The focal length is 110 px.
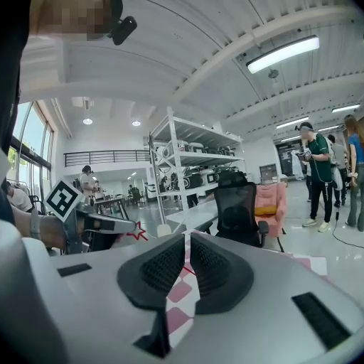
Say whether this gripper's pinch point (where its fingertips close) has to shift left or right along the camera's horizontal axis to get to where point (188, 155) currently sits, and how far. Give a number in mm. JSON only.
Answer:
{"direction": "right", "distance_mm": 77}

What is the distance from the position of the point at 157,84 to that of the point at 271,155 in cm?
532.3

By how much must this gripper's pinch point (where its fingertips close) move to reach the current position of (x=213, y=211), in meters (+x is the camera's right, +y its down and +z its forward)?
(0.447, 0.369, 1.348)

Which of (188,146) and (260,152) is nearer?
(188,146)

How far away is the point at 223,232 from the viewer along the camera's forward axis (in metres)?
1.184

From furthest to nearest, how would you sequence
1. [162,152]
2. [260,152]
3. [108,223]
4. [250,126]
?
[260,152] > [250,126] > [162,152] > [108,223]

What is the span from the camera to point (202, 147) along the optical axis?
1675 millimetres

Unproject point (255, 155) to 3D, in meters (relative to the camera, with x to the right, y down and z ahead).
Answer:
(3.562, -1.303, 4.482)

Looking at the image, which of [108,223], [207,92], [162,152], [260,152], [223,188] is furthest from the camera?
[260,152]

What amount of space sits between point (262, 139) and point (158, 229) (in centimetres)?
578.1

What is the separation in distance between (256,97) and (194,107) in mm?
1670

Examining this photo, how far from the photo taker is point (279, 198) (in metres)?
1.269

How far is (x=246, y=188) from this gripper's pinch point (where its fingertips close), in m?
1.235

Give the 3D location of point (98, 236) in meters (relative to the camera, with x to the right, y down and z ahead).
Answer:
(-0.186, 0.120, 0.192)

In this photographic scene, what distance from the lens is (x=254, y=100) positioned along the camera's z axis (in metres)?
2.119

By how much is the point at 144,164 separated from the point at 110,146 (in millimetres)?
2508

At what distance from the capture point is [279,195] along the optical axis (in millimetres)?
1291

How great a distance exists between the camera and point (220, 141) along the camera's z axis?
209.4 centimetres

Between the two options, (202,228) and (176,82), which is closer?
(202,228)

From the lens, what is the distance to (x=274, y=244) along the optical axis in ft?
3.521

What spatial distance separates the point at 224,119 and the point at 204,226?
351.1 cm

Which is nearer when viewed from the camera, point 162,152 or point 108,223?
point 108,223

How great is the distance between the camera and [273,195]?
141.5cm

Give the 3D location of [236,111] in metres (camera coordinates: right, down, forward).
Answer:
(1.633, -2.166, 2.688)

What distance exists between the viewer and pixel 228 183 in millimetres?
1281

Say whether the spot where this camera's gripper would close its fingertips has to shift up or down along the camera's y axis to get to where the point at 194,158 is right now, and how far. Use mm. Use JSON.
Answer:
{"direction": "up", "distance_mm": 363}

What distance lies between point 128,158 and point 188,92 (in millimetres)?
6223
